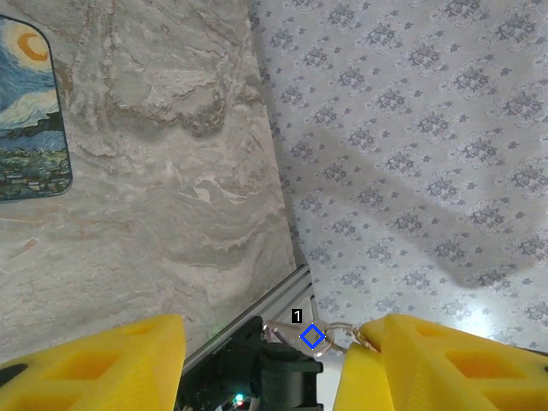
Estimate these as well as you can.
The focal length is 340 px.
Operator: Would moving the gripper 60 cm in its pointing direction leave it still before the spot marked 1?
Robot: no
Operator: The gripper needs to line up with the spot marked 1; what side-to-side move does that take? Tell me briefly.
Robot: 4.3 cm to the right or so.
